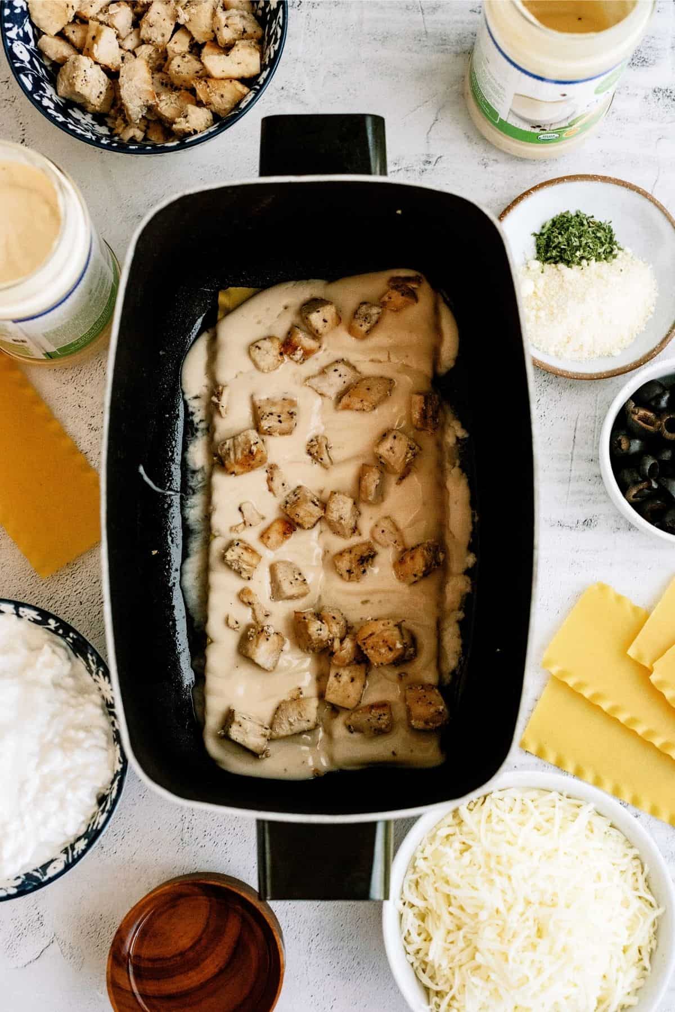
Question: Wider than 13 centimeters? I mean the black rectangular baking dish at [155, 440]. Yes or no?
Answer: yes

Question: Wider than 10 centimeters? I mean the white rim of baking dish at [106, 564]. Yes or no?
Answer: yes

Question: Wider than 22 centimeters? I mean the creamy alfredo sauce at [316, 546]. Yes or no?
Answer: no

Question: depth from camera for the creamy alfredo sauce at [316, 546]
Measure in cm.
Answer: 70.8 centimeters, roughly.

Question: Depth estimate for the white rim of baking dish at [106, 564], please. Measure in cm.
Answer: I'd say 60.8 centimeters.

